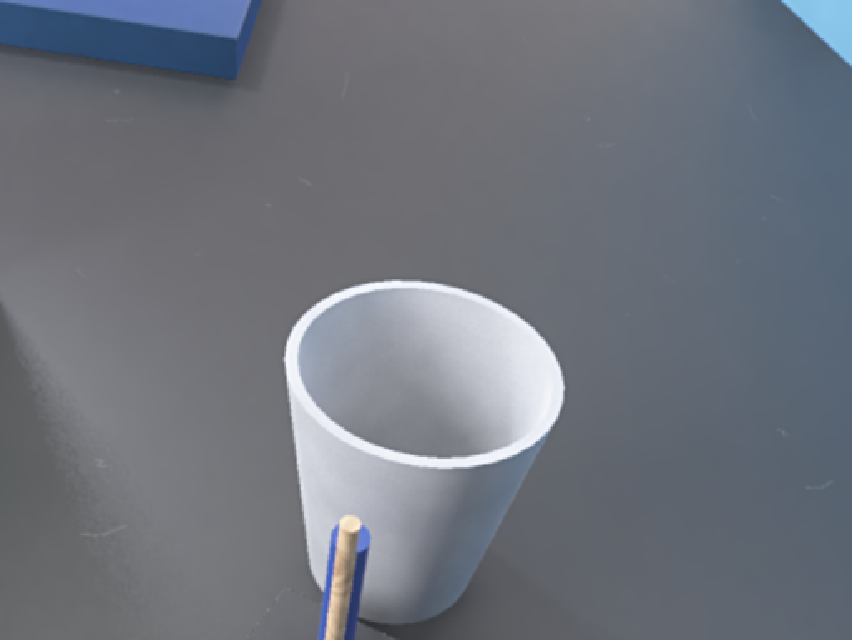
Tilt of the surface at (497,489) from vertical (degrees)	8°
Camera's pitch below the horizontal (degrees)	38°
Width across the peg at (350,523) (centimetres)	0.4 centimeters
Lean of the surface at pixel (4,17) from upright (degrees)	0°
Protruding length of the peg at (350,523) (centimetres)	6.9 centimeters
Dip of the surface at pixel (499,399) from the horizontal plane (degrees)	82°
